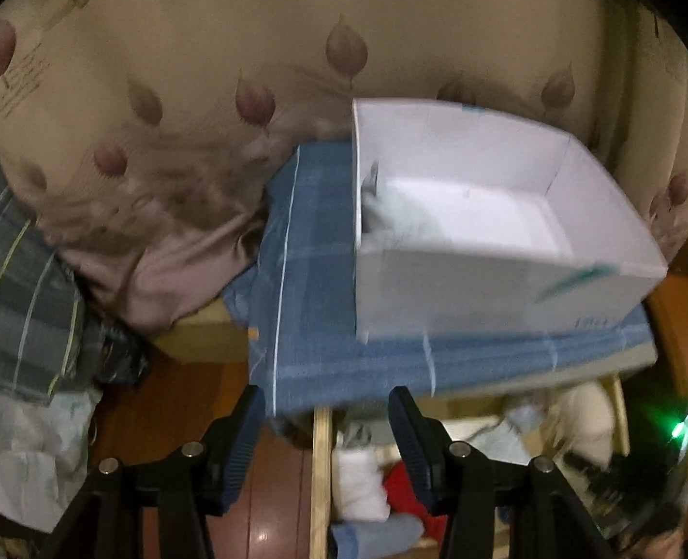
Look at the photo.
is the point at (555, 246) nearer to camera compared to the point at (374, 380)
A: Yes
B: No
B
What's the distance between the point at (109, 269) and the point at (374, 380)?
A: 54.8 in
B: 26.0 in
C: 115.6 in
D: 243.5 in
B
Give the depth of the point at (184, 169) relative to the camera.
A: 7.7 in
B: 16.1 in
C: 33.8 in
D: 3.6 in
B
whether the point at (379, 107) is farther from the viewer than the point at (462, 535)
A: No
B: Yes
B
